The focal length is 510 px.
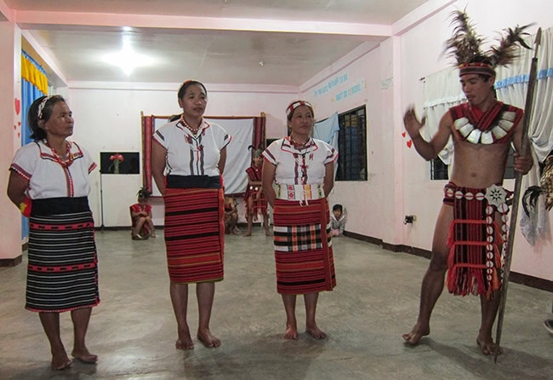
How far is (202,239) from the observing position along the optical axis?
9.40 feet

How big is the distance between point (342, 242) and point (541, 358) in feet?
18.0

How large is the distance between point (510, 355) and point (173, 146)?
6.98ft

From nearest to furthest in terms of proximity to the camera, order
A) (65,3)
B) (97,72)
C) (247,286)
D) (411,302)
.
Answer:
(411,302), (247,286), (65,3), (97,72)

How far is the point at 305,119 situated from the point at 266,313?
1.49 m

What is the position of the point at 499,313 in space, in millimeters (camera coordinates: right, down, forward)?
(1134, 628, 2572)

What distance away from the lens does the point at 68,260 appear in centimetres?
256

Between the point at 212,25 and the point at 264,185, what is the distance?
3923 mm

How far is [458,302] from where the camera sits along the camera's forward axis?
3.86m

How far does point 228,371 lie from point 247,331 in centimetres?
72

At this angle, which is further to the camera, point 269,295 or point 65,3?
point 65,3

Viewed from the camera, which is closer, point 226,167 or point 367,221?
point 367,221

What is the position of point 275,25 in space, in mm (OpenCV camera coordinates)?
(-16, -2122, 6531)

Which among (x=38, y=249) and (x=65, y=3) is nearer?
(x=38, y=249)

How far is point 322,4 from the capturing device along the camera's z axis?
5.96 metres

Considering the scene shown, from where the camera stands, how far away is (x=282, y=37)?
22.4ft

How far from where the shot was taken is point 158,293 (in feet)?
14.6

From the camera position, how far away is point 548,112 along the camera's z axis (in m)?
4.12

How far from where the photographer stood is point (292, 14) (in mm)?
6293

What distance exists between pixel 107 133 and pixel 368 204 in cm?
587

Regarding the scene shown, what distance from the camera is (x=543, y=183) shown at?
3121mm

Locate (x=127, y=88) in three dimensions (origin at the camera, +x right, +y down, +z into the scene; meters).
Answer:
(-3.16, -2.15, 10.73)

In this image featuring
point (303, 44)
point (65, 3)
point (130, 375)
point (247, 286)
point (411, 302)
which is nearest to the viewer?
point (130, 375)
